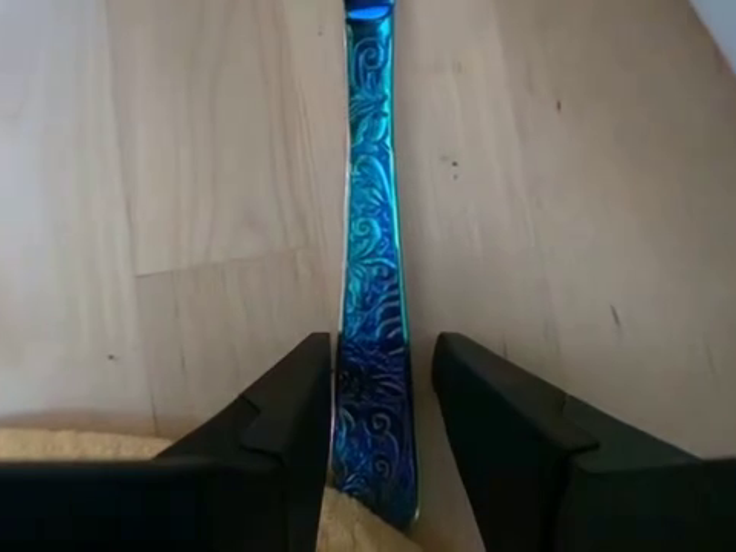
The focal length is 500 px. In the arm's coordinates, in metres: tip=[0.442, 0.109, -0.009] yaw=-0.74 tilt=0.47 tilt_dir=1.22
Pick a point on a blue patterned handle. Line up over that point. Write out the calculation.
Blue patterned handle: pixel (370, 230)
Going straight down, the gripper lands at: (390, 360)
Gap right in the picture ≈ -0.003 m
Gap up in the picture ≈ 0.027 m
Picture right, in the arm's axes = (cos(yaw), sin(yaw)) = (cos(-0.74), sin(-0.74)) = (0.738, -0.674)
Picture up, in the arm's axes = (-sin(yaw), cos(yaw)) = (0.674, 0.738)
Move = gap right × picture right + gap up × picture up = -0.003 × (0.738, -0.674) + 0.027 × (0.674, 0.738) = (0.016, 0.022) m
Goal = tip + move = (0.442, 0.109) + (0.016, 0.022) = (0.458, 0.131) m
Distance to move = √(0.016² + 0.022²) = 0.027 m
Lined up before the move (within 0.02 m)? 0.027 ≥ 0.02, so no
